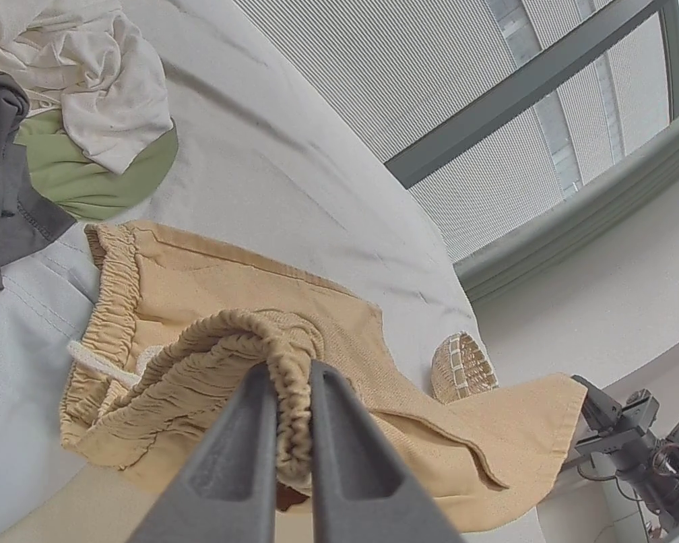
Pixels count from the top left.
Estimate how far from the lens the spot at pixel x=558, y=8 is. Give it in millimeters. 1075 millimeters.
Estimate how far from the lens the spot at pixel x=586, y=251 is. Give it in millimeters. 1869 millimeters.
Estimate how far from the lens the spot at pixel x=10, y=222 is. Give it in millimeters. 146 millimeters.
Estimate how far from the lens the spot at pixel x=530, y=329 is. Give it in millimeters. 1948 millimeters.
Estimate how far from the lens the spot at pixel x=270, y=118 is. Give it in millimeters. 576 millimeters.
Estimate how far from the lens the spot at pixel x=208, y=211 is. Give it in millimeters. 348 millimeters.
